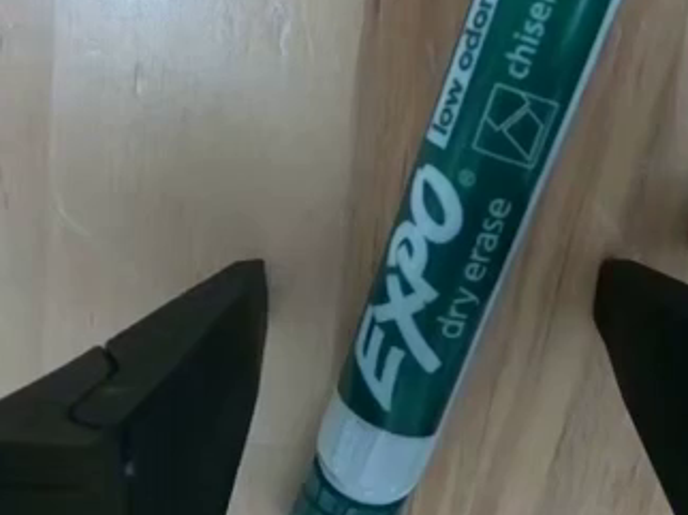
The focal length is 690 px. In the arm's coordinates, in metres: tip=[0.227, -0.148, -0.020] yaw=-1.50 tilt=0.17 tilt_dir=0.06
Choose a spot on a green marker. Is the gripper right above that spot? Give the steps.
Green marker: pixel (481, 167)
Going straight down, the gripper lands at: (442, 294)
Error right in the picture ≈ 0.002 m
Error up in the picture ≈ 0.024 m
Picture right, in the arm's axes = (cos(yaw), sin(yaw)) = (cos(-1.50), sin(-1.50)) = (0.071, -0.997)
Picture up, in the arm's axes = (-sin(yaw), cos(yaw)) = (0.997, 0.071)
Move = error right × picture right + error up × picture up = 0.002 × (0.071, -0.997) + 0.024 × (0.997, 0.071) = (0.024, 0.000) m
Goal = tip + move = (0.227, -0.148) + (0.024, 0.000) = (0.251, -0.148) m
Length of the move = √(0.024² + 0.000²) = 0.024 m
Lined up (within 0.02 m)? 0.024 ≥ 0.02, so no
